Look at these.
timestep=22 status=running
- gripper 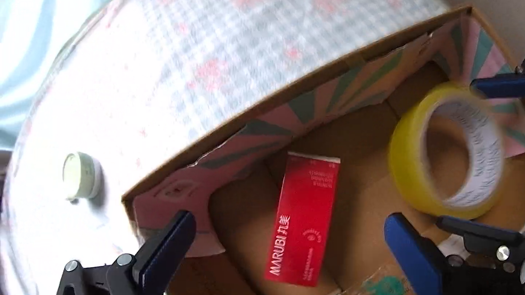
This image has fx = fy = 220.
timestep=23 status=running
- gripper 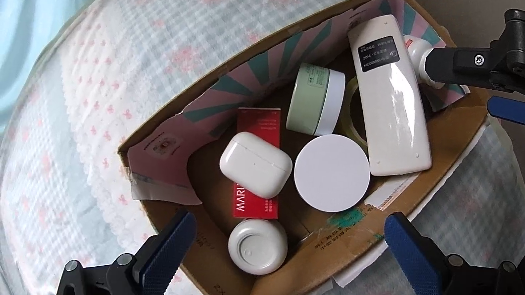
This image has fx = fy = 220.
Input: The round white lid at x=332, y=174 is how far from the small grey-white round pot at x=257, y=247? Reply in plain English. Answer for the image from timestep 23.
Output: I'd say 0.09 m.
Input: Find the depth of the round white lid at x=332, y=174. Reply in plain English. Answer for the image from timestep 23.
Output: 0.19 m.
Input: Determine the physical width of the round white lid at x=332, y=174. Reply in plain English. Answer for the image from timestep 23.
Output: About 0.07 m, judging by the image.
